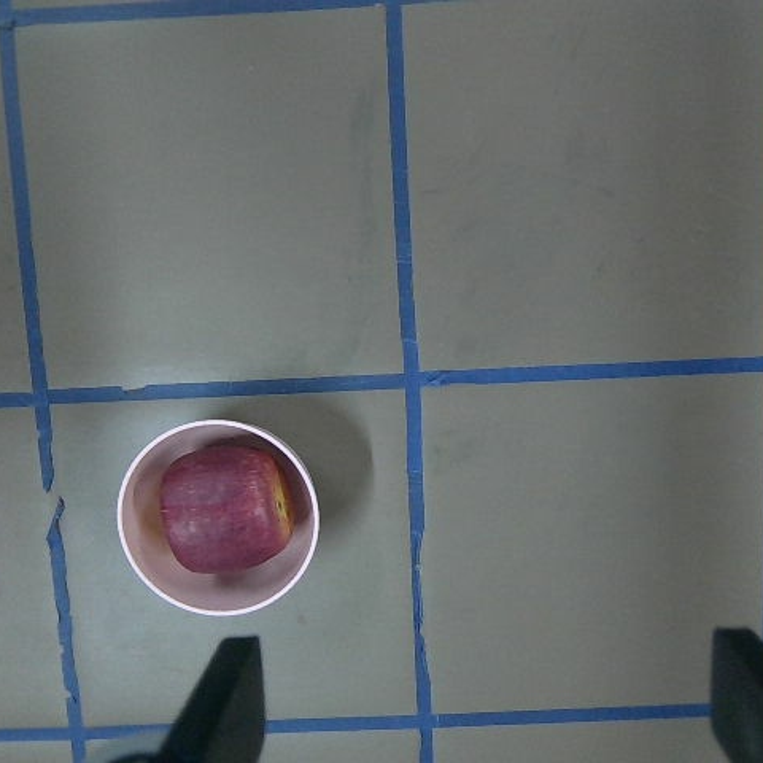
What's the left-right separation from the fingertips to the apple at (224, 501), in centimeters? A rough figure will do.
left 13 centimeters
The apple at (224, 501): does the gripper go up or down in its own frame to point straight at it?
down
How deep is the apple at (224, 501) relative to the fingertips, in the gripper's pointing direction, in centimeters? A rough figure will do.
around 26 centimeters
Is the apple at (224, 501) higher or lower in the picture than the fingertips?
higher
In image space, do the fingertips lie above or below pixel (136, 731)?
above
